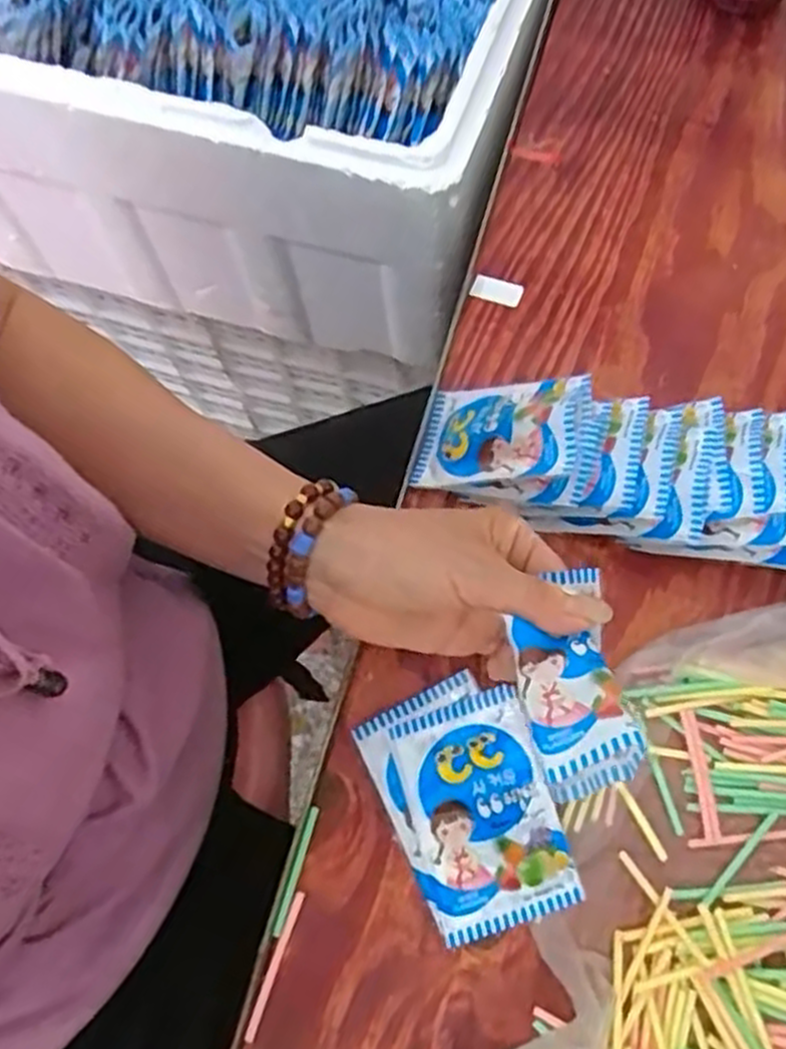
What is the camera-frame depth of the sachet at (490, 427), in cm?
44.8
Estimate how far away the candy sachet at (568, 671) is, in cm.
32.0
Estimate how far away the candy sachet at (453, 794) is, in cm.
38.7
